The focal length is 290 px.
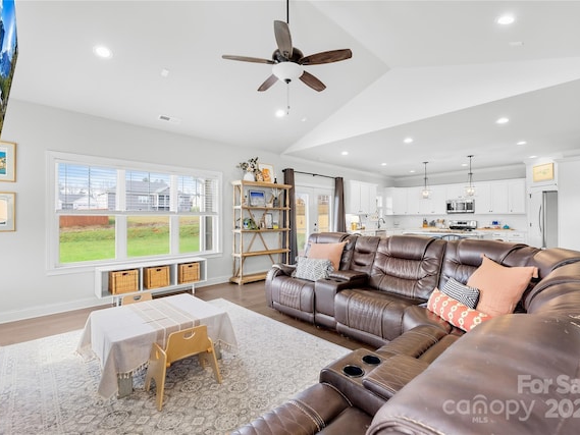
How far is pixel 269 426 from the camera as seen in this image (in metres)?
1.15

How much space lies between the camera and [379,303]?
8.80 feet

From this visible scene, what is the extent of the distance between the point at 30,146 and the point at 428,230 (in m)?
8.84

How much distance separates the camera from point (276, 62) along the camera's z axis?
2692mm

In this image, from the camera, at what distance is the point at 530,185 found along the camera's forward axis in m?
6.69

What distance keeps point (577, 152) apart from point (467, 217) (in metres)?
3.19

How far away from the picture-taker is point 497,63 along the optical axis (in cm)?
346

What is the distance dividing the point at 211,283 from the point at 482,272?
4.38 metres

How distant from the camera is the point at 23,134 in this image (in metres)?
3.69

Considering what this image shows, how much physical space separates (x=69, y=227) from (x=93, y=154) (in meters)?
1.08

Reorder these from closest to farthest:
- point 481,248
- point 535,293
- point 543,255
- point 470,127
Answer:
point 535,293 < point 543,255 < point 481,248 < point 470,127

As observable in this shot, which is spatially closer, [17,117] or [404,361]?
[404,361]

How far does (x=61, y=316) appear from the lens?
3794 millimetres

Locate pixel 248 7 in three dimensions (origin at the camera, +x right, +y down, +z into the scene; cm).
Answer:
(-42, -211, 292)

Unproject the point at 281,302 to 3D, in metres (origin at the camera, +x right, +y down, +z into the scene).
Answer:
(-0.10, 1.07, 3.67)

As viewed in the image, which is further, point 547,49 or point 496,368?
point 547,49

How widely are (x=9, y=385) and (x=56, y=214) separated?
2368 millimetres

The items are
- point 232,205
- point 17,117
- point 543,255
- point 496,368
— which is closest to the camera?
point 496,368

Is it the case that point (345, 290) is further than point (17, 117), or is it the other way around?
point (17, 117)

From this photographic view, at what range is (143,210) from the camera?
477 cm

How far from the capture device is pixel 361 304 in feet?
9.16

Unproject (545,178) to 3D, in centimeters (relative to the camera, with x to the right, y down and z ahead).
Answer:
(563, -85, 624)

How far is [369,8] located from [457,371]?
3.37 m
